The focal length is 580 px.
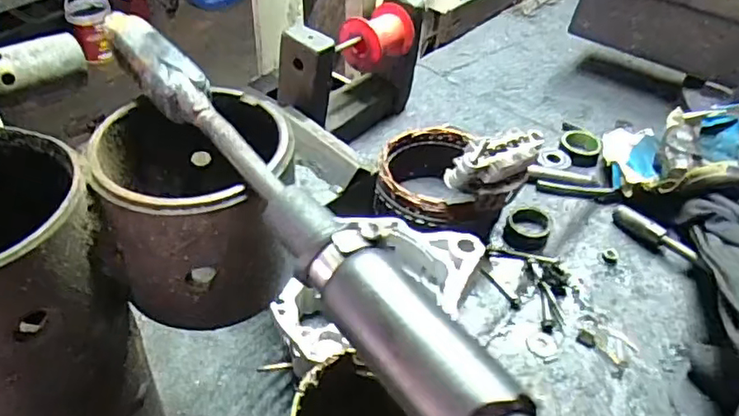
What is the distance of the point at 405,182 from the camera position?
0.59 metres

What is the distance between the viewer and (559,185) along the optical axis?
1.931ft

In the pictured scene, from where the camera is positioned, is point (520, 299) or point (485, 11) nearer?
point (520, 299)

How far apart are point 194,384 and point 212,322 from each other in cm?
17.3

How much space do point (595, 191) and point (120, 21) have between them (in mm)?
472

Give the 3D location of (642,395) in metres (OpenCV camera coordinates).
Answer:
(0.197, 0.135, 0.441)

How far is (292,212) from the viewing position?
202 mm

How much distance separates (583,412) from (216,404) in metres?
0.26

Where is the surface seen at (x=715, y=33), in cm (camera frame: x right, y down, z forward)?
(35.8, -18.2, 61.9)

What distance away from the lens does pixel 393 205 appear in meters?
0.49

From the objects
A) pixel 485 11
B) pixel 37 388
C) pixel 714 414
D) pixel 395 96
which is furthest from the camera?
pixel 485 11

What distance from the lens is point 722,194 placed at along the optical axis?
0.52 m

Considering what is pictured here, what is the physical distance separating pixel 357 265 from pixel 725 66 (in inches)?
24.48

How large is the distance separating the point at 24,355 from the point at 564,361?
36.9 cm

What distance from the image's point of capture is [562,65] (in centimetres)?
79.8

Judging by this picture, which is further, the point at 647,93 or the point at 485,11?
the point at 485,11

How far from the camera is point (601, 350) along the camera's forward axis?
462 mm

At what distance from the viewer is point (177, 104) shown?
24.2 centimetres

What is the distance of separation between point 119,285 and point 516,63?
0.66 meters

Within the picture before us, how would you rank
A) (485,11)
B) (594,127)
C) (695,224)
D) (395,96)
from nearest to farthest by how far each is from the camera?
(695,224) < (395,96) < (594,127) < (485,11)

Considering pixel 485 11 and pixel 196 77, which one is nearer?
pixel 196 77

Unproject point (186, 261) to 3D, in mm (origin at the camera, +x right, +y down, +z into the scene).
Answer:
(-75, 21, 234)

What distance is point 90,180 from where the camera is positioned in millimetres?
225
